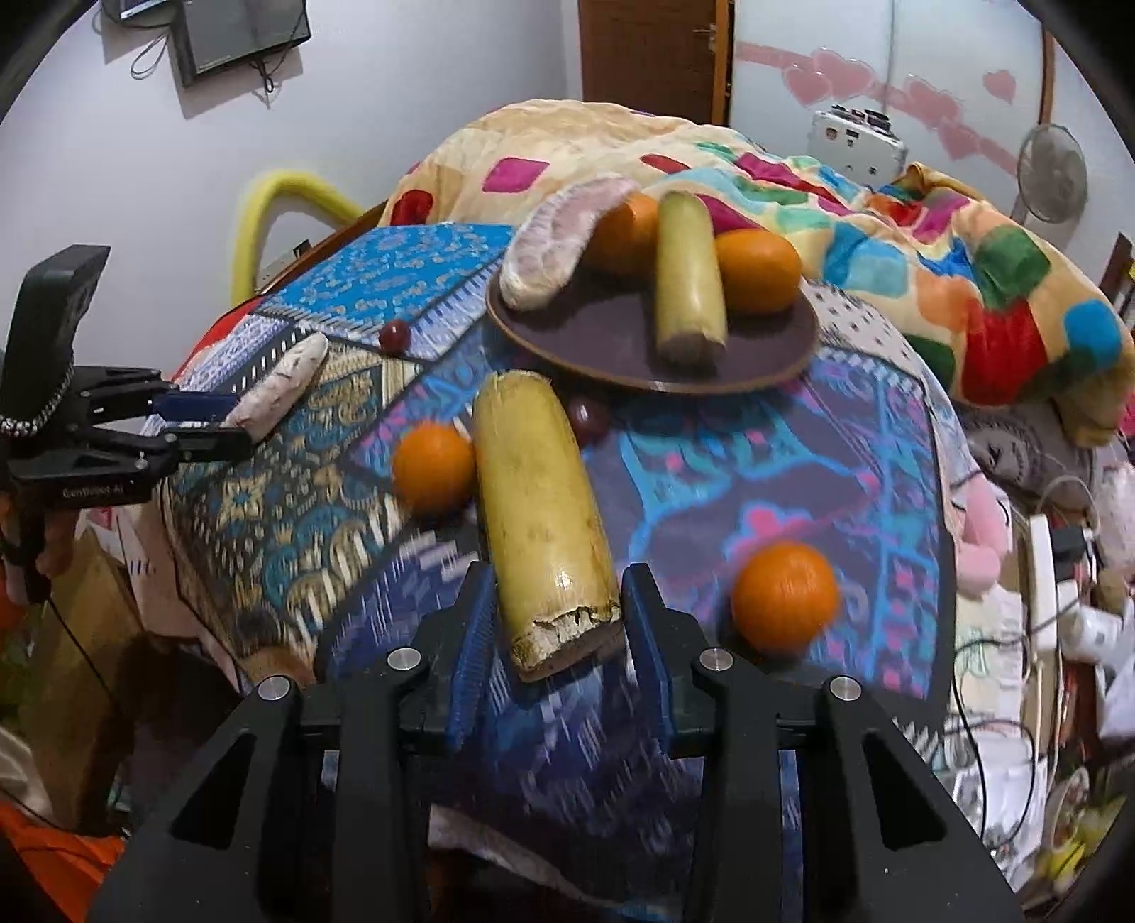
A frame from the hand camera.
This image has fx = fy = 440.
Determine whether the long yellow-green fruit at x=550, y=552 is narrower than 80 mm.
=> Yes.
Compute the depth of the long yellow-green fruit at x=550, y=552 in camera coordinates. Answer in a sentence.
=> The image puts the long yellow-green fruit at x=550, y=552 at a depth of 123 mm.
Report the depth value at the brown plate at x=596, y=331. Answer in a sentence.
=> In this image, the depth of the brown plate at x=596, y=331 is roughly 232 mm.
